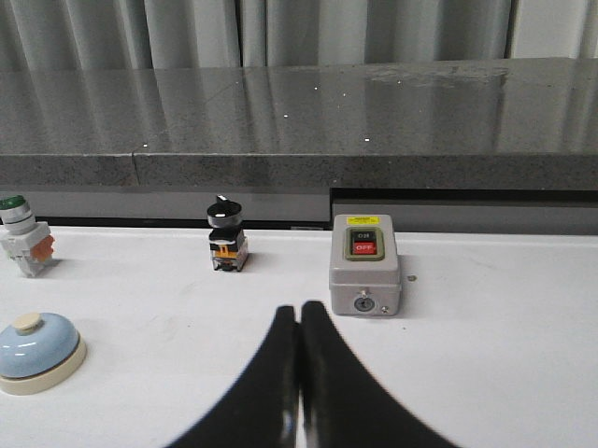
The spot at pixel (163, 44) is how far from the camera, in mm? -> 1100
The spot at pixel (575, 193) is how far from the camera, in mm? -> 481
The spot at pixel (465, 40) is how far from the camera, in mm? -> 1036
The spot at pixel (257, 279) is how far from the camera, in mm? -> 454
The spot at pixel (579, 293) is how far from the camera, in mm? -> 411
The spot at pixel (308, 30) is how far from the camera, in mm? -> 1085
